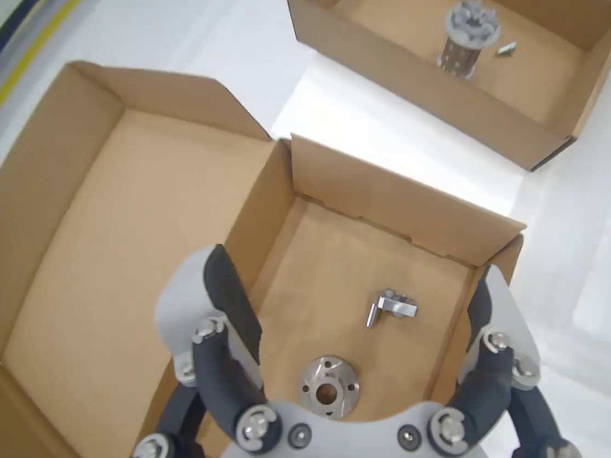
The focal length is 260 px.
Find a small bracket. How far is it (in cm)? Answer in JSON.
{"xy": [394, 306], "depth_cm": 24.3}
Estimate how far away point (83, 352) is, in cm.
20.3
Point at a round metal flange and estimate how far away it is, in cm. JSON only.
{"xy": [330, 387], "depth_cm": 24.7}
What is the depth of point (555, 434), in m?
0.068
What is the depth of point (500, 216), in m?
0.203
